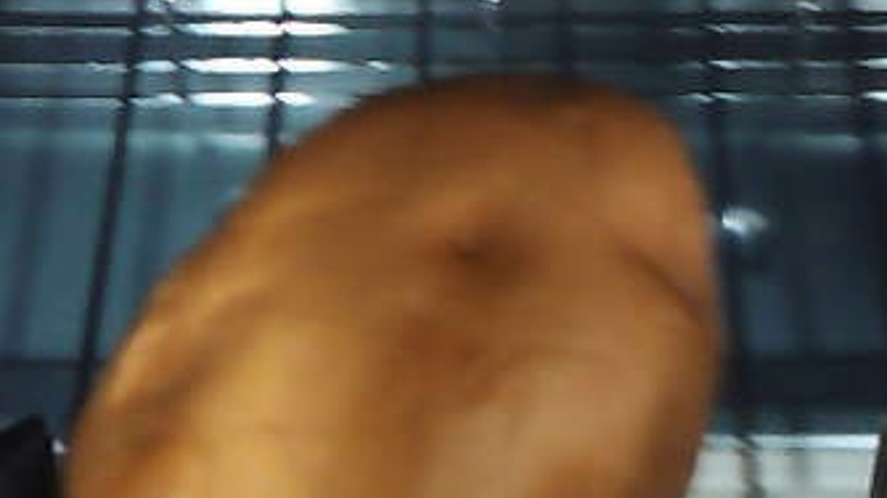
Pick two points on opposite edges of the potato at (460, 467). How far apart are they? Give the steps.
Physical span ≈ 5.9 cm
Opposite edges: (64, 467), (695, 467)
Apparent span = 695 - 64 = 631 px
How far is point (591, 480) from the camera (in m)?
0.10
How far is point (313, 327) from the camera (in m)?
0.10
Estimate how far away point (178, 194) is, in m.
0.24
